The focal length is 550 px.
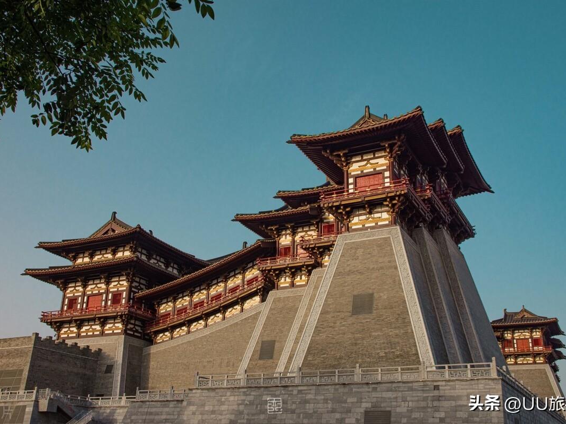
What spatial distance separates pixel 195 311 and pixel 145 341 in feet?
21.4

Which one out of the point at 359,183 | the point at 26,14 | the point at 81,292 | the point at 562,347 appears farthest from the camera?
the point at 562,347

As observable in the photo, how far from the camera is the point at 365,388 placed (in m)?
22.3

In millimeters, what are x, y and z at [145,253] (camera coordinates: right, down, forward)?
(-11992, 3627, 48295)

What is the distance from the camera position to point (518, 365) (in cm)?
5274

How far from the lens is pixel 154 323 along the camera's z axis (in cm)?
4625

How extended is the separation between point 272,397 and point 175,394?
712cm

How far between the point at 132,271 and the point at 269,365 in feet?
66.3

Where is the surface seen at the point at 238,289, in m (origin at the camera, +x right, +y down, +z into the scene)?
(-3.32, 5.84, 41.64)

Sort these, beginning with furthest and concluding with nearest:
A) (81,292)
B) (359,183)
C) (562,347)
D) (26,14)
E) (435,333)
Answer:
1. (562,347)
2. (81,292)
3. (359,183)
4. (435,333)
5. (26,14)

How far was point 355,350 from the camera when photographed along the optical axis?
24.9m

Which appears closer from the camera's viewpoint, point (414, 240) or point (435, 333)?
point (435, 333)

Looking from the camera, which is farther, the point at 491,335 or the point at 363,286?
the point at 491,335

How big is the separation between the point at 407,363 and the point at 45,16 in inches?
766

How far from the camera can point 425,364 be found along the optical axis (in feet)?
72.0

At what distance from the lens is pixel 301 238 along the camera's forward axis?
36022mm

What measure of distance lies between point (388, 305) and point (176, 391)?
12354mm

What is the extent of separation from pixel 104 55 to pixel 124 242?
3876 cm

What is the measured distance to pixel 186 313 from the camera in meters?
44.2

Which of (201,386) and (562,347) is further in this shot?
(562,347)

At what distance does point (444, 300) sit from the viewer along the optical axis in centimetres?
2833

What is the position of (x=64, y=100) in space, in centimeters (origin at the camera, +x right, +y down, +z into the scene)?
(-410, -209, 1032)

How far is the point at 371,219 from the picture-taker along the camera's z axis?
29730 millimetres
